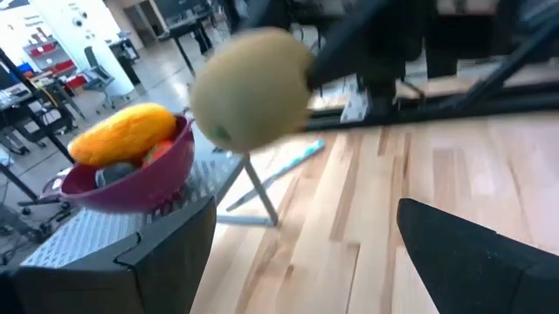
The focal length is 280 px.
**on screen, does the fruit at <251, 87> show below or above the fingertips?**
above

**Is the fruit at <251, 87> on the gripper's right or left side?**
left

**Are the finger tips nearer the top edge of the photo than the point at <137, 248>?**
yes

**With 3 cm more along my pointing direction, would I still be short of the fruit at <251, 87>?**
no

